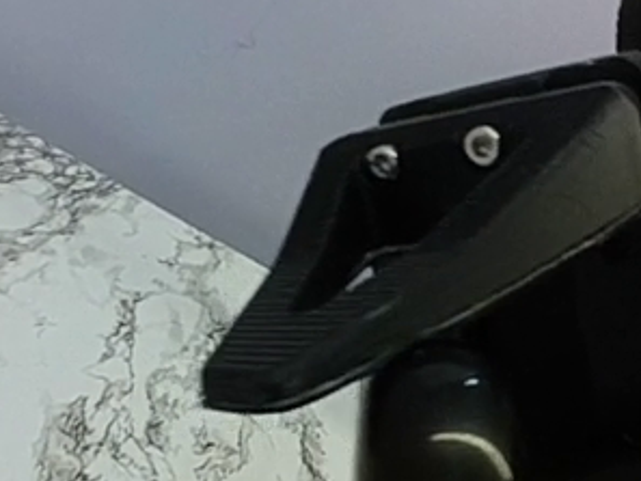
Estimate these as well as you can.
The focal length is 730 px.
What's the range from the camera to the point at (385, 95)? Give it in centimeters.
71.1 centimeters
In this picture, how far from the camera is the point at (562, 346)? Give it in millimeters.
138 millimeters
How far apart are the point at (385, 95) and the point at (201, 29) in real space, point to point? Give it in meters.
0.194 meters
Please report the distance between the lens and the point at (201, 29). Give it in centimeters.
69.3 centimeters
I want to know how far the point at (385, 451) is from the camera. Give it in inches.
3.2 inches
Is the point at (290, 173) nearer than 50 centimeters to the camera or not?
no
